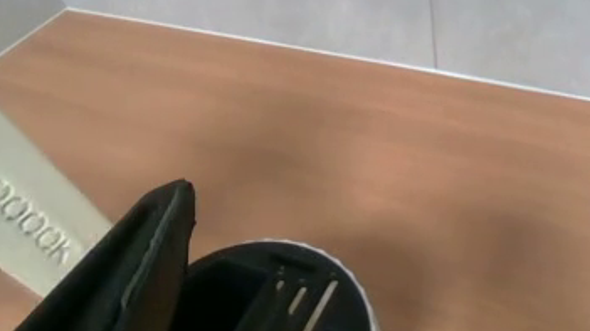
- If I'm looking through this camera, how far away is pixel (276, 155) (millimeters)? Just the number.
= 736
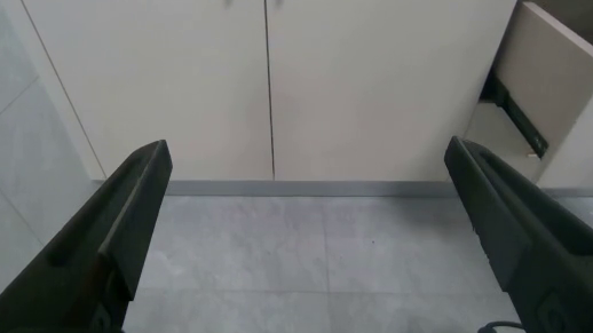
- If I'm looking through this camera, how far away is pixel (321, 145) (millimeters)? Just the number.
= 850
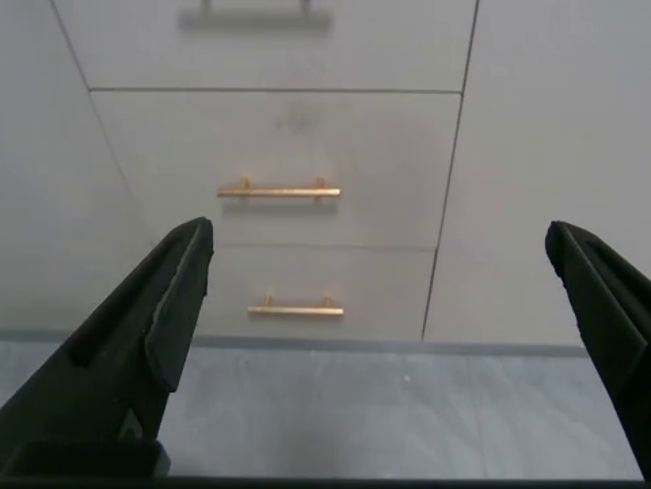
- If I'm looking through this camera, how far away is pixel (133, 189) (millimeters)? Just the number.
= 599
